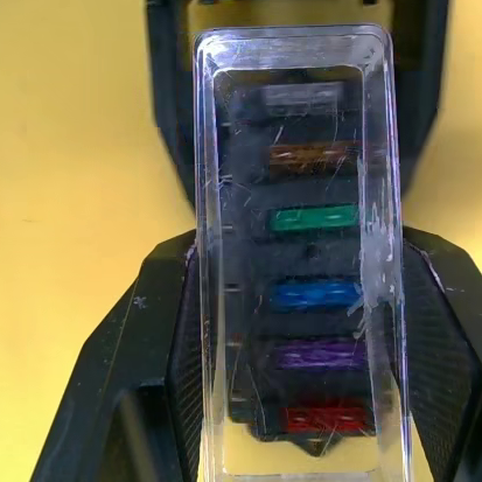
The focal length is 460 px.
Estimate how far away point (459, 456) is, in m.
0.064
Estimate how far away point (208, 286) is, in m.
0.091
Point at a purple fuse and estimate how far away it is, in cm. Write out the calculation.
Location: (299, 354)
Endpoints: (276, 356), (364, 353)
Size in the image = √((364 - 276)² + (356 - 353)²) = 88 px
Physical size ≈ 1.8 cm
Depth = focal length · physical size / size in the image = 460 · 1.8 / 88 = 9.4 cm
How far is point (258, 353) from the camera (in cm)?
9.6
